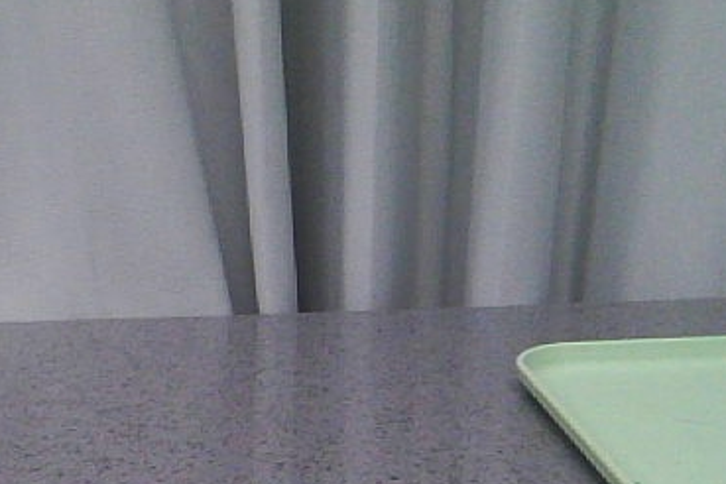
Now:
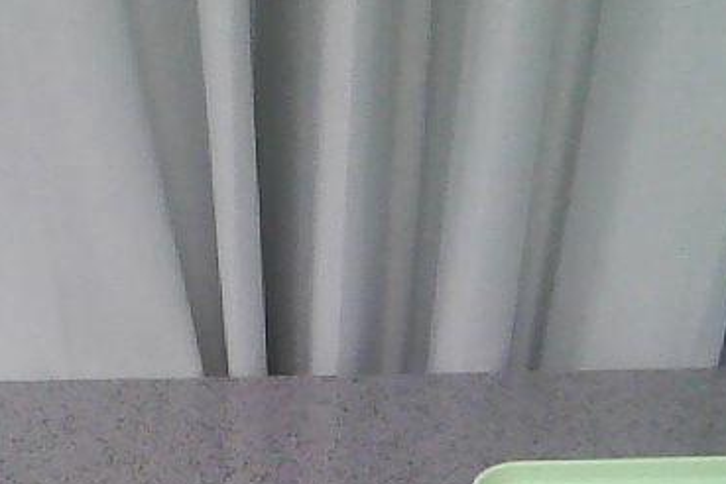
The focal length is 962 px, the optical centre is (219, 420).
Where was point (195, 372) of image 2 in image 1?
[225, 311]
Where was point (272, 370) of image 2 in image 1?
[303, 308]
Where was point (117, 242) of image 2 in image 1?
[145, 174]
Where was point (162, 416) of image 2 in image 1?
[191, 341]
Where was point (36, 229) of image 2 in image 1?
[65, 162]
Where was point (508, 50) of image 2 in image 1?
out of view
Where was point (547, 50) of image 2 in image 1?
out of view
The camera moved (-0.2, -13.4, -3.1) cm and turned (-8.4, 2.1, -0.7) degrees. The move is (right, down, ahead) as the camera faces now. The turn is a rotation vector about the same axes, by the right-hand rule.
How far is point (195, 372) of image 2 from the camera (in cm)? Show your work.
Same point in image 1: (225, 311)
Lens distortion: small
Corrected for the turn = (225, 311) rotated by (8.4, -2.1, 0.7) degrees = (192, 164)
Shift in y = 164 - 372 = -208 px
Pixels from centre = 164 - 420 = -256 px
Depth = (focal length * move down - pixels from centre * move ahead) / shift = (962 * (-13.4) - (-256) * (-3.1)) / (-208) = (-12890.8 - 793.6) / (-208) = -13684.4 / (-208) = 65.8 cm
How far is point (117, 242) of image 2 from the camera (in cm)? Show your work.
Same point in image 1: (145, 174)
Lens distortion: small
Corrected for the turn = (145, 174) rotated by (8.4, -2.1, 0.7) degrees = (109, 14)
Shift in y = 14 - 242 = -228 px
Pixels from centre = 14 - 420 = -406 px
Depth = (focal length * move down - pixels from centre * move ahead) / shift = (962 * (-13.4) - (-406) * (-3.1)) / (-228) = (-12890.8 - 1258.6) / (-228) = -14149.4 / (-228) = 62.1 cm
